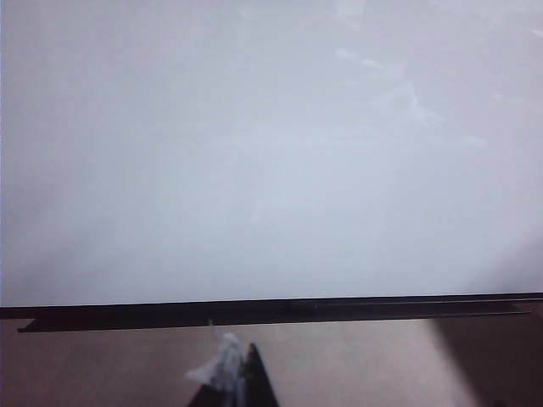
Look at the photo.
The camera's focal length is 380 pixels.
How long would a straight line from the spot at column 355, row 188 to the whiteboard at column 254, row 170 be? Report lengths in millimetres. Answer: 112 mm
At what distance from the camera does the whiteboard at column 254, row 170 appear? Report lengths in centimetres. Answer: 40.0 cm
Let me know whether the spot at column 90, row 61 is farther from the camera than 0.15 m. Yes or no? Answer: yes
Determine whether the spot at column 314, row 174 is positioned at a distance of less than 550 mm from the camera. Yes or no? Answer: yes
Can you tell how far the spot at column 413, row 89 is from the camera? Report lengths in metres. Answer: 0.381 m
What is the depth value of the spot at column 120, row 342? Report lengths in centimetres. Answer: 41.4 cm
